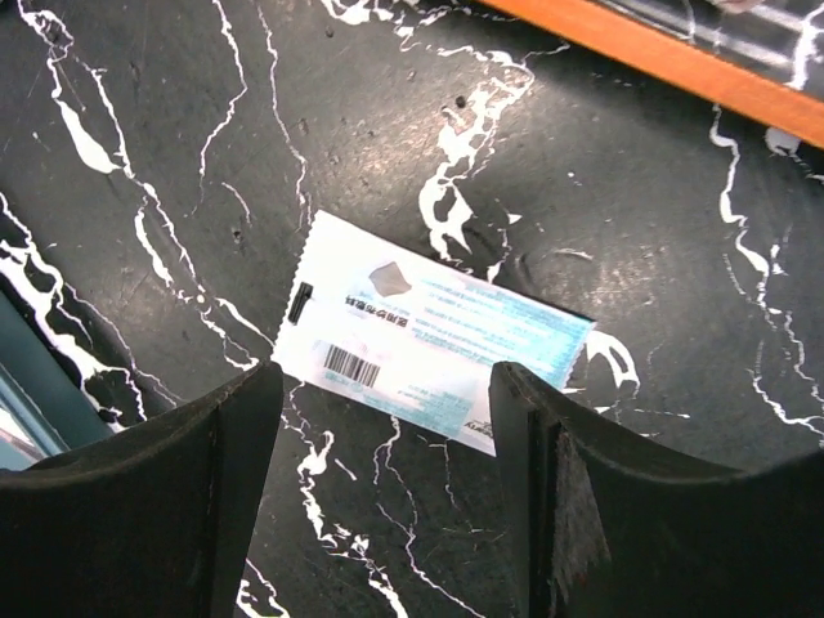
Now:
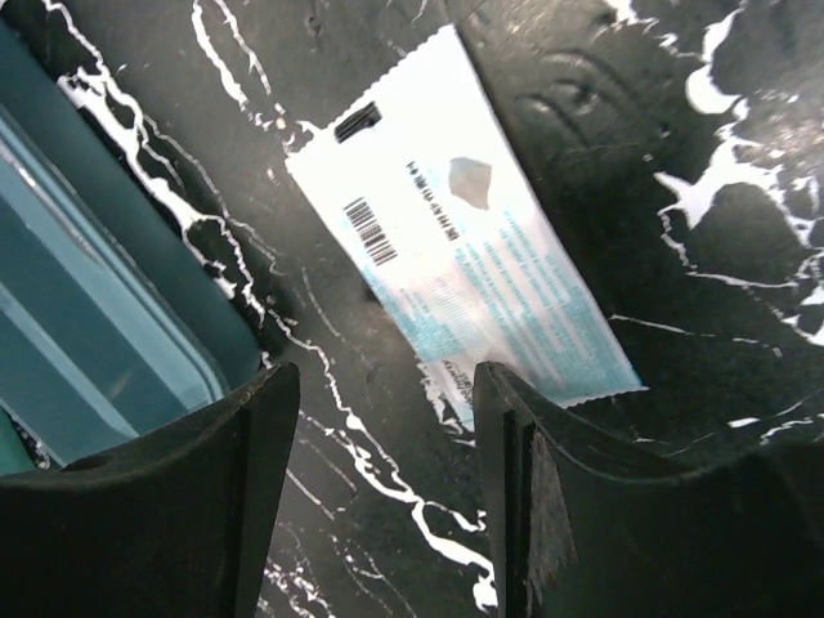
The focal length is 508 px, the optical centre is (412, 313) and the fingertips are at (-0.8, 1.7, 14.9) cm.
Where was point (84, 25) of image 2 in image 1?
[22, 210]
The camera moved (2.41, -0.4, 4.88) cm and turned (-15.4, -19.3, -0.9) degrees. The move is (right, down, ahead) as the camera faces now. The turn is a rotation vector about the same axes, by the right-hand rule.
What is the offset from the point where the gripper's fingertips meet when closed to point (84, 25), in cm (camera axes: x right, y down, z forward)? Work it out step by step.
Same point in image 1: (22, 210)
Lens distortion: small
Corrected for the turn = (22, 210) rotated by (15.4, 19.3, 0.9) degrees = (227, 83)
Disparity in x = 227 - 84 = 143 px
Pixels from centre = 227 - 412 = -185 px
Depth = (focal length · move right - pixels from centre · move ahead) / disparity = (508 · 2.41 - (-185) · 4.88) / 143 = (1224.28 - (-902.8)) / 143 = 2127.08 / 143 = 14.9 cm
Right of the camera ≈ -9.8 cm
Down from the camera ≈ -8.6 cm
Offset = (right, down, depth) - fingertips = (-9.8, -8.6, 14.9) - (-0.8, 1.7, 14.9) = (-9.0, -10.3, 0.0) cm
Would closing now pinch that exact spot? no
